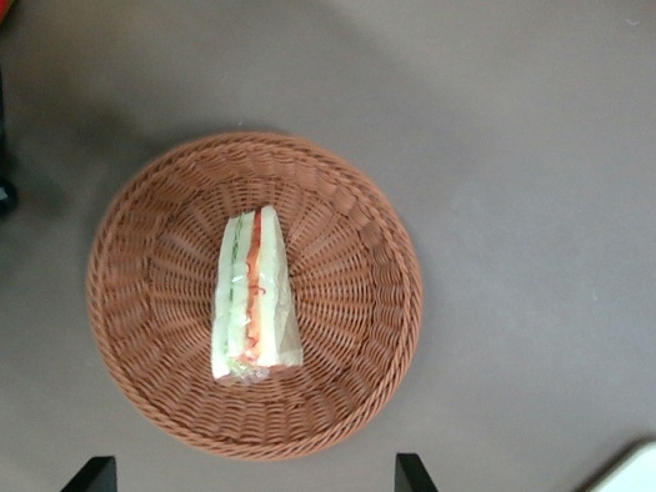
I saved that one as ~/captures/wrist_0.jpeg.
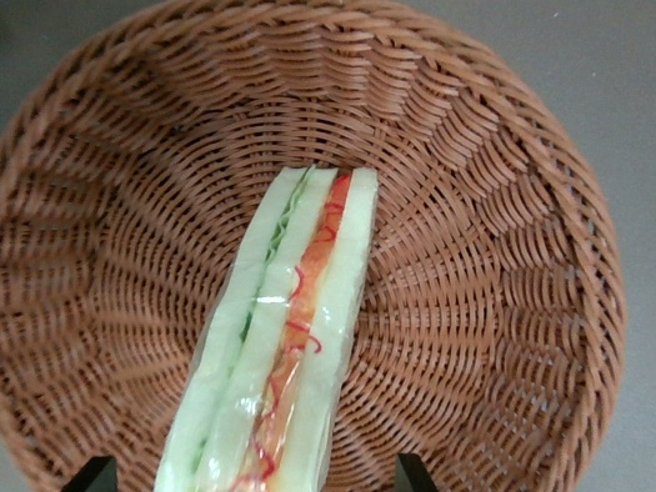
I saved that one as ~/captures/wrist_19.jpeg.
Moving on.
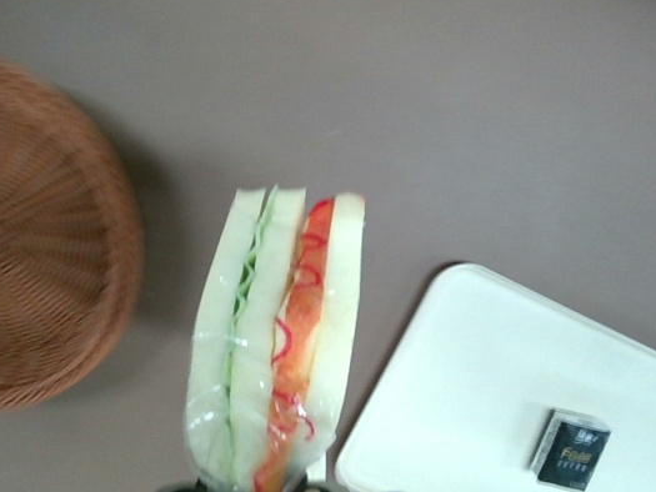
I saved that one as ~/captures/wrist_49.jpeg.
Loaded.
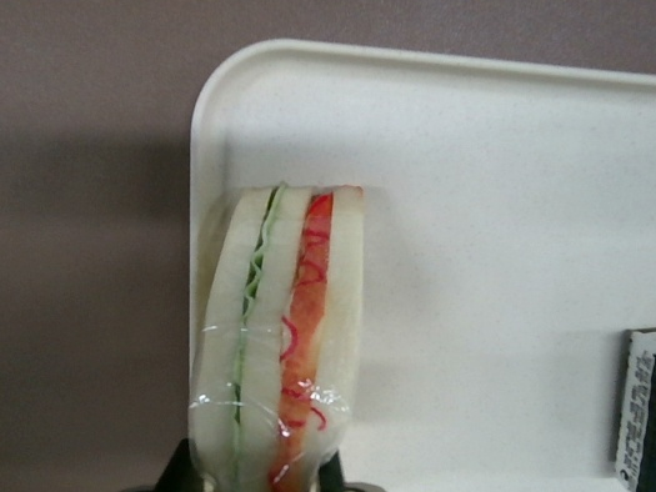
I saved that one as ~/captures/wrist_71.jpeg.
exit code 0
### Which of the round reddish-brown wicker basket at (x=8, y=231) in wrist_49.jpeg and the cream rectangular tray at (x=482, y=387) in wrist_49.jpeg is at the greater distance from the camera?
cream rectangular tray

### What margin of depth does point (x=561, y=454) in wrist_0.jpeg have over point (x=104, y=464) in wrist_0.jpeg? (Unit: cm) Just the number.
35.1

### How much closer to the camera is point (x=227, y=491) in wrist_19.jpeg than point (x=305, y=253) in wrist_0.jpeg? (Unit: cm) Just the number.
30.7

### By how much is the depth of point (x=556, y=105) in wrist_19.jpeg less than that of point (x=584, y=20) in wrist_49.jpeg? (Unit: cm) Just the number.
19.1

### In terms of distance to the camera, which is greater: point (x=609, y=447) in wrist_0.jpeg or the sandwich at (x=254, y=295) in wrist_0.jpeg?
point (x=609, y=447) in wrist_0.jpeg

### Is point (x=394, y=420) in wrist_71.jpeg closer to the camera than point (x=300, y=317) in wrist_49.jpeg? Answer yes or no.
no

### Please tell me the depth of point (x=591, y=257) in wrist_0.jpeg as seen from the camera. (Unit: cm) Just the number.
45.8

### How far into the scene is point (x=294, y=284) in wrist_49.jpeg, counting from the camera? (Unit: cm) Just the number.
13.0

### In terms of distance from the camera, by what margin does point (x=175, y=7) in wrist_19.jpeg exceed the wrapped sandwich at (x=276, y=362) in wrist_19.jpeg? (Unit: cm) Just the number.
3.2

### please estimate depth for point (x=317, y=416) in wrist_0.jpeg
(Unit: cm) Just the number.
44.7

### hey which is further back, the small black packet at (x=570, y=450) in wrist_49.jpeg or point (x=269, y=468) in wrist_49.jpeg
small black packet at (x=570, y=450) in wrist_49.jpeg

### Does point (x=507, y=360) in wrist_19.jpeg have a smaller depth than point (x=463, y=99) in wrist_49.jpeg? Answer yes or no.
yes

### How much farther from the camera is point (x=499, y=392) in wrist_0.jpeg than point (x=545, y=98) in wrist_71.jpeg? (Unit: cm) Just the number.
28.9

